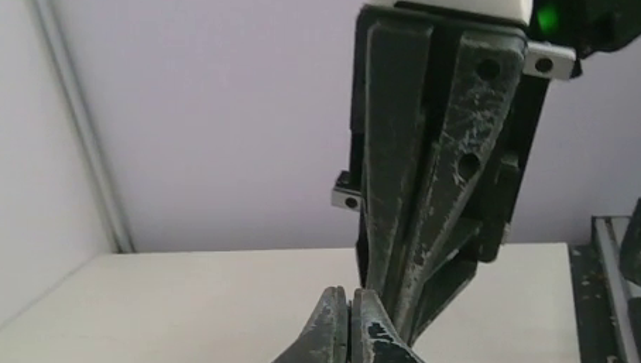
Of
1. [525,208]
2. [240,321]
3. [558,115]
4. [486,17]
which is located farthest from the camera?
[525,208]

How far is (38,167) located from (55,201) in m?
0.055

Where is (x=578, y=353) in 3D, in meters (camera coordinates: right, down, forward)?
(0.239, 0.159, 0.538)

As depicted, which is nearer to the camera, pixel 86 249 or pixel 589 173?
pixel 589 173

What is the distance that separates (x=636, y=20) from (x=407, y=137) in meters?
0.169

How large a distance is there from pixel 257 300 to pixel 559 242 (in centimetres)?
41.2

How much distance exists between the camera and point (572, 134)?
75.6 cm

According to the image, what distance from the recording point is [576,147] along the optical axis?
29.86 inches

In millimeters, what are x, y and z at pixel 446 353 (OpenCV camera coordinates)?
(122, 166, 571)

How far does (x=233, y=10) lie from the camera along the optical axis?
83.9cm

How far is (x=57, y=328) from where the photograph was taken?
76.6 cm

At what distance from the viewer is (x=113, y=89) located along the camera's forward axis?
934 millimetres

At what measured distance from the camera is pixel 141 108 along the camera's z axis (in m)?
0.930

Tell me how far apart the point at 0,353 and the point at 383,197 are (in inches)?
26.96

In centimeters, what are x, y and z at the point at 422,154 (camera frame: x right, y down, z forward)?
(3.6, -0.9, 21.2)

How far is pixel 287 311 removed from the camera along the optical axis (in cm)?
70.3

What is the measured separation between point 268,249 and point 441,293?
2.386 ft

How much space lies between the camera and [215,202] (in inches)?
37.38

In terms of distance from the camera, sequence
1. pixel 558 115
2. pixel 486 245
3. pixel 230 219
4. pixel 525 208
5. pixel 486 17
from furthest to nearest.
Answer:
pixel 230 219 → pixel 525 208 → pixel 558 115 → pixel 486 245 → pixel 486 17

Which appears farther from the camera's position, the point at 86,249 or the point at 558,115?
the point at 86,249

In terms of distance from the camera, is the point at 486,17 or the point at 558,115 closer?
the point at 486,17

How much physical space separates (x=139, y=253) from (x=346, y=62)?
478 mm

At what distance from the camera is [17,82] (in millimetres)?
859
